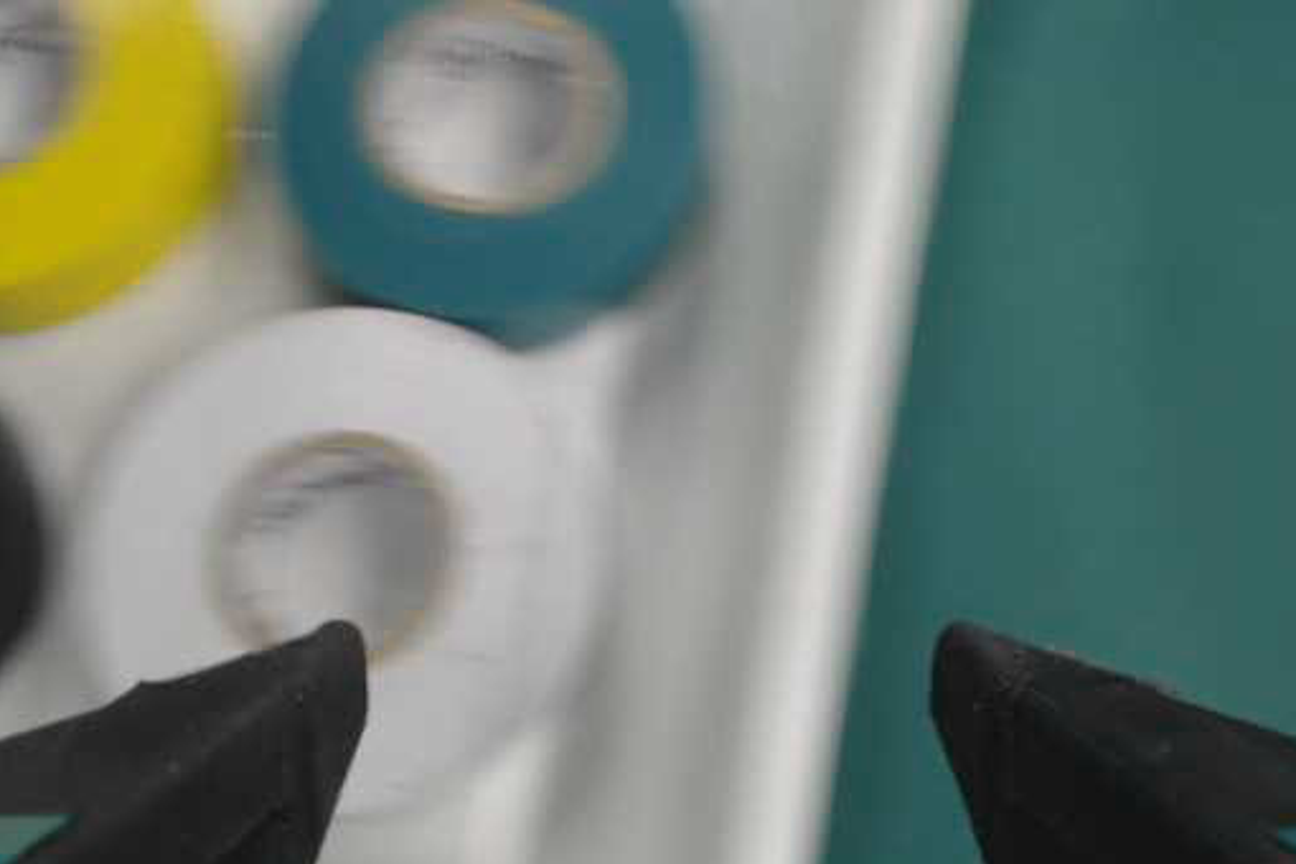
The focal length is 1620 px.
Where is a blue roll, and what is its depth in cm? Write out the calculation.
Location: (494, 153)
Endpoints: (285, 170), (700, 170)
Span in the image = 700 - 285 = 415 px
True span ~ 6.4 cm
Distance from the camera = focal length * true span / span in the image = 1620 * 6.4 / 415 = 25.0 cm
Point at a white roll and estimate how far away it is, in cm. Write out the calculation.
Location: (354, 463)
Endpoints: (126, 431), (577, 660)
Span in the image = sqrt((577 - 126)**2 + (660 - 431)**2) = 506 px
True span ~ 7.6 cm
Distance from the camera = focal length * true span / span in the image = 1620 * 7.6 / 506 = 24.3 cm
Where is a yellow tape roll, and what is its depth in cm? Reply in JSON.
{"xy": [13, 151], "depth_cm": 25.6}
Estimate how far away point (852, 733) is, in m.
0.247
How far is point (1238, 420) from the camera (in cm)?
25.5
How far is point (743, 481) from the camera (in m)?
0.251
